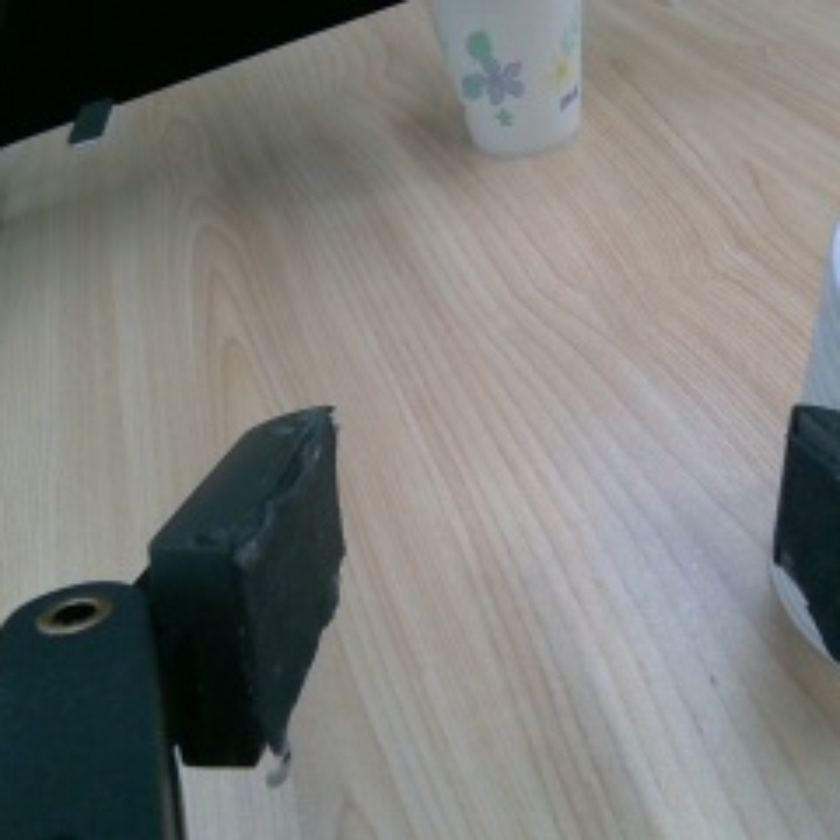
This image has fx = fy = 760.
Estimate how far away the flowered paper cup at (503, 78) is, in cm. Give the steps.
Actual size ≈ 5.5 cm
Edge pixels: (453, 78), (579, 78)
Apparent size = 579 - 453 = 126 px
Depth = focal length × actual size / apparent size = 760 × 5.5 / 126 = 33.2 cm
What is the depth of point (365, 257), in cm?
32.3
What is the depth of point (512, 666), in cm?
19.9
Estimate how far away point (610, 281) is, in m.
0.287
